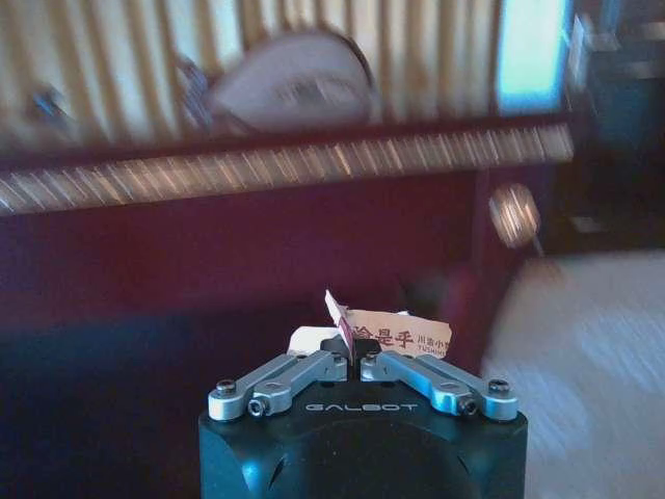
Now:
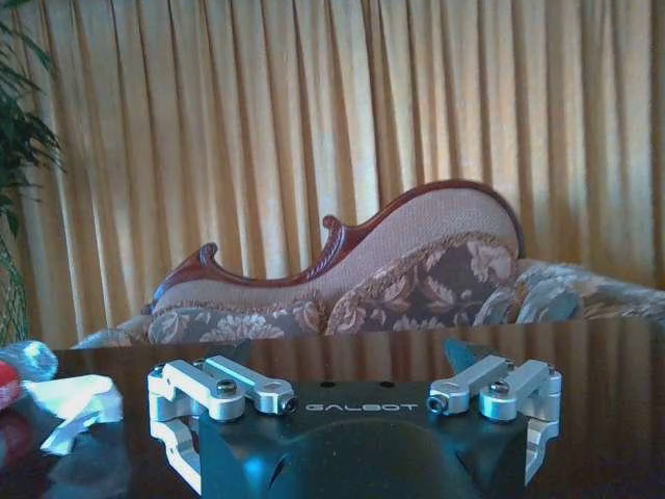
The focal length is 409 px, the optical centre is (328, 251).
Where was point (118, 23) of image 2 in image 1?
out of view
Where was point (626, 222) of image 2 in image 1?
[467, 79]
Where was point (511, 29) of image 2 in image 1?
out of view
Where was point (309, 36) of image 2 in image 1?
out of view
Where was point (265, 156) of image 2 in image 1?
out of view
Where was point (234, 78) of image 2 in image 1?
out of view
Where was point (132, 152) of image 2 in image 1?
out of view
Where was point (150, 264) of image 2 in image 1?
out of view
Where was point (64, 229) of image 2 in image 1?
out of view
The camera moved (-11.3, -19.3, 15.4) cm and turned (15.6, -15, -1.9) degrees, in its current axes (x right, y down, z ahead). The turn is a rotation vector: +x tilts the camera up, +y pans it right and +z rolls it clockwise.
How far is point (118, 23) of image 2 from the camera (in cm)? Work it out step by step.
Match in image 1: out of view, so can't triangulate
Estimated depth ≈ 228.3 cm
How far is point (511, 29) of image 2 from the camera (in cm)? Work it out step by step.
Match in image 1: out of view, so can't triangulate
Estimated depth ≈ 217.4 cm
